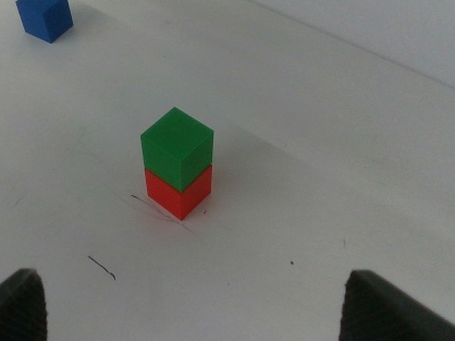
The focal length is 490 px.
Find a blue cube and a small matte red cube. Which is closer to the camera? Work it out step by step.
Blue cube: at (41, 5), depth ≈ 68.7 cm
Small matte red cube: at (180, 203), depth ≈ 49.9 cm
Compare the depths: 49.9 < 68.7
Closer to the camera: small matte red cube
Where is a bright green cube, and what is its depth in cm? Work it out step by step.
Pixel: (176, 139)
Opposite edges: (154, 124), (201, 171)
Span in pixels = sqrt((201 - 154)^2 + (171 - 124)^2) = 66 px
True span ≈ 6.6 cm
Distance from the camera = focal length * true span / span in pixels = 490 * 6.6 / 66 = 49.0 cm
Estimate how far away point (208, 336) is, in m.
0.449
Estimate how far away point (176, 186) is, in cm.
47.8
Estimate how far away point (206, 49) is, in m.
0.696
